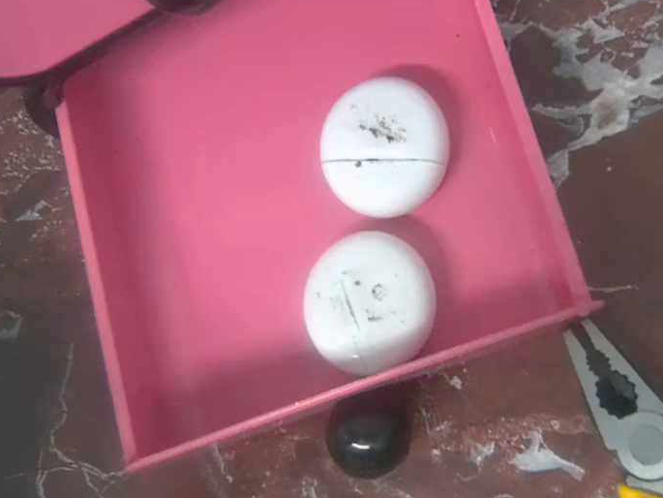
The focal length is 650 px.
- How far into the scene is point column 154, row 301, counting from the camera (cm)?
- 28.1 centimetres.
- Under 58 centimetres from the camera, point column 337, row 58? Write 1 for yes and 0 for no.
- 1
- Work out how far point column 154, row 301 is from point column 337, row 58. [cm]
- 11.9 centimetres.
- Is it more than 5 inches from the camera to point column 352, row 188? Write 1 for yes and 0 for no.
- 1
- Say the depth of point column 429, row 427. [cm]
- 24.6 centimetres.
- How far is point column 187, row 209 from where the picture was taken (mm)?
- 291 millimetres.
